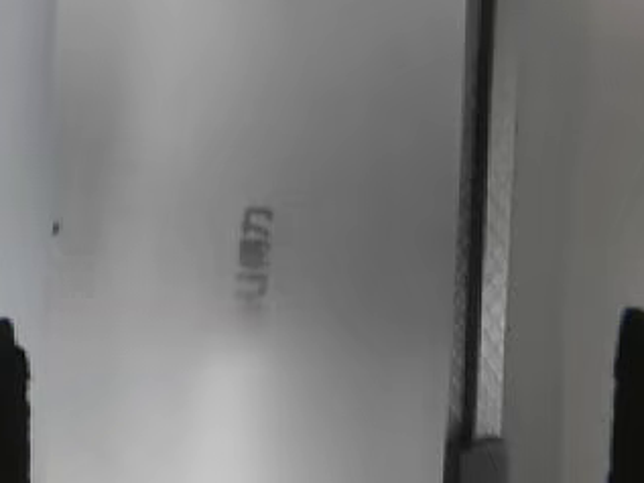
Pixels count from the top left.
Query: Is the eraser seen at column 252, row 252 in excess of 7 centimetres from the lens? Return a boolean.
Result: True
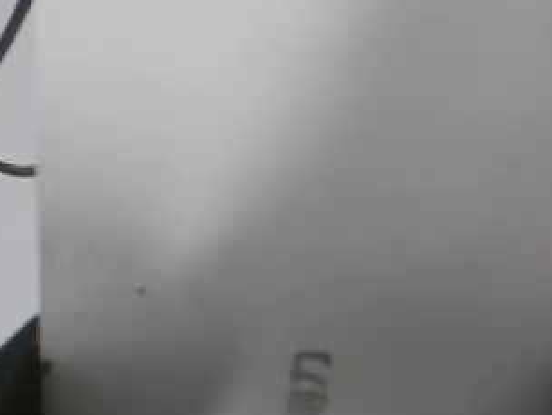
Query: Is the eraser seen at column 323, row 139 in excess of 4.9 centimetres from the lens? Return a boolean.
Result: True
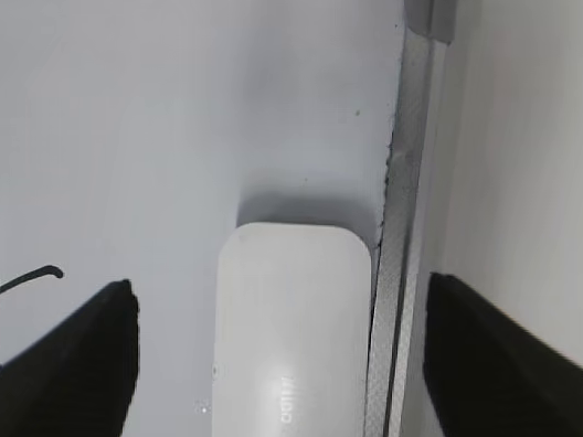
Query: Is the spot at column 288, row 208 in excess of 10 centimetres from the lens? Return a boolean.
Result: True
